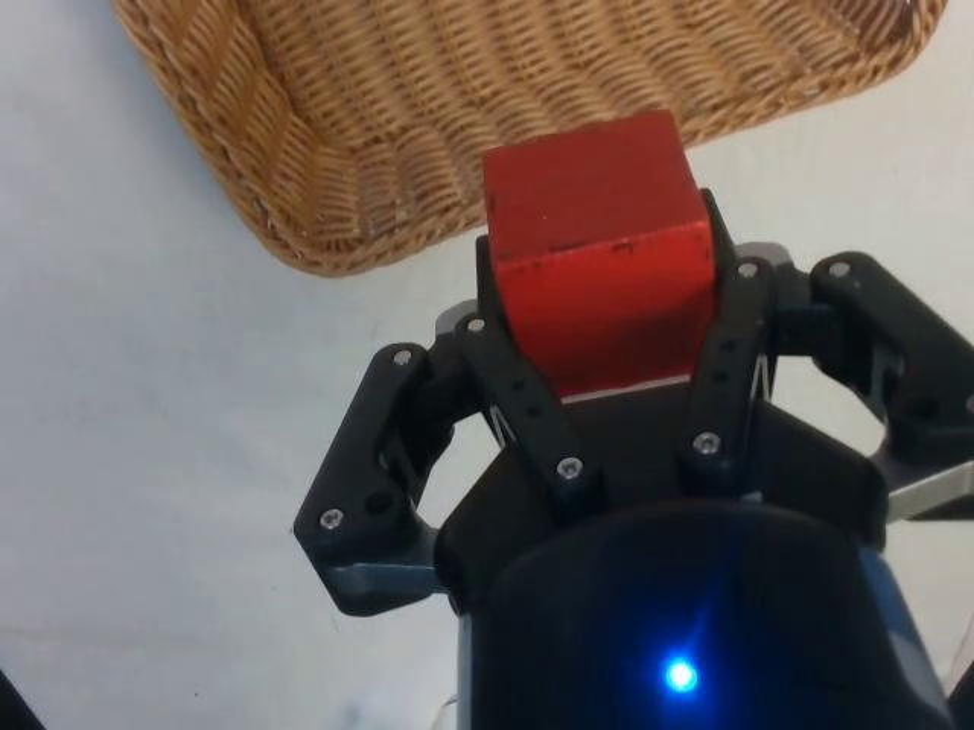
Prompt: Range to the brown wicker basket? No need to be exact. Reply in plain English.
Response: As far as I can tell, the brown wicker basket is 42cm from the camera.

